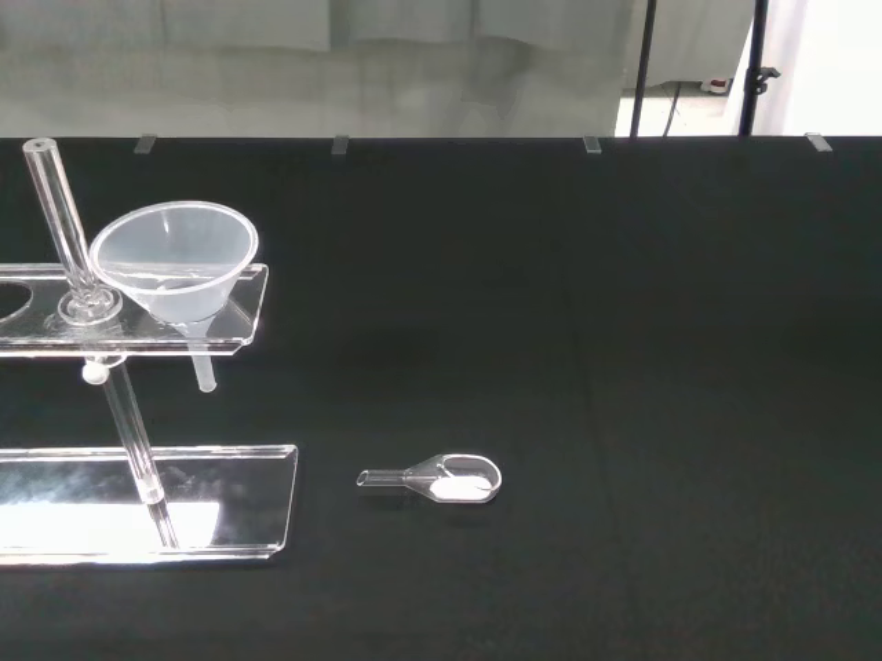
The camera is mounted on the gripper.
the scale measured width (m): Can't see any scale.
